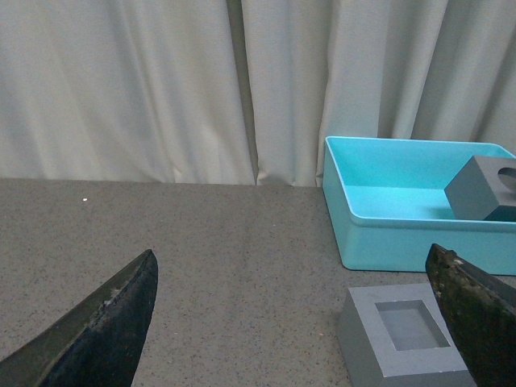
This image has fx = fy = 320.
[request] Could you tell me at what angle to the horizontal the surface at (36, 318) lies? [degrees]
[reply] 0
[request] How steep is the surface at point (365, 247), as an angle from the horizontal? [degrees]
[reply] 84
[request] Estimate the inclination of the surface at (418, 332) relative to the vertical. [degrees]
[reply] 87
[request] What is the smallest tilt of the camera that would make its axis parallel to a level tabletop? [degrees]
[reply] 33
